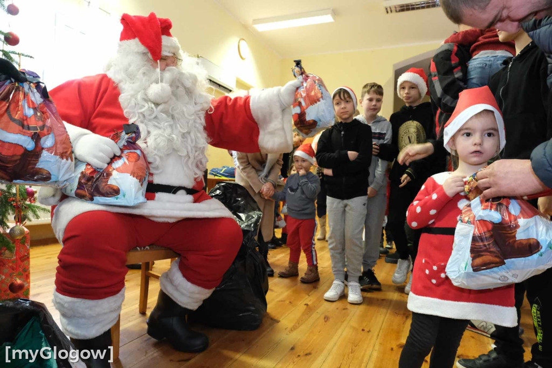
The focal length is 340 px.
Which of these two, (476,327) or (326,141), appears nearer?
(476,327)

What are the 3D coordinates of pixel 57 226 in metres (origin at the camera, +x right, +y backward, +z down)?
(-0.71, -1.11, 0.14)

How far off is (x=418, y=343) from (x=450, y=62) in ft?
3.84

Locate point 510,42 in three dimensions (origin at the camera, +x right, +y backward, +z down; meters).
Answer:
(0.98, -1.43, -0.59)

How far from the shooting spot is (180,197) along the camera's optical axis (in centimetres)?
129

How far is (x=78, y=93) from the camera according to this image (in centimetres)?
129

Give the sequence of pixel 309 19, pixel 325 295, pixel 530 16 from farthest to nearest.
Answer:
pixel 309 19
pixel 325 295
pixel 530 16

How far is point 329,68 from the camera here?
6.57m

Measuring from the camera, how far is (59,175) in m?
0.97

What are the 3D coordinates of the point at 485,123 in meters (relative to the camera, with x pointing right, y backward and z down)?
(0.65, -1.05, -0.19)

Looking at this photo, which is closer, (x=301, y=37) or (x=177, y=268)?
(x=177, y=268)

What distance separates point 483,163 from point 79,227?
1.27m

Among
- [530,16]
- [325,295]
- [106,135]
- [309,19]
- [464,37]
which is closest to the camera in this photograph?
[530,16]

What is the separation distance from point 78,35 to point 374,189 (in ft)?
9.68

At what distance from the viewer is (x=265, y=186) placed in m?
2.38

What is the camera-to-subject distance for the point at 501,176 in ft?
2.69

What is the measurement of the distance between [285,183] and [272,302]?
98 cm

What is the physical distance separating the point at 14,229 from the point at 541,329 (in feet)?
6.94

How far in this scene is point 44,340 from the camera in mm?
778

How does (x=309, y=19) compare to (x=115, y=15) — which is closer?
(x=115, y=15)

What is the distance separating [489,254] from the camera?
83 cm

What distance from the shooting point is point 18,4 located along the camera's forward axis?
8.54 feet

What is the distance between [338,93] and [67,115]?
151 cm
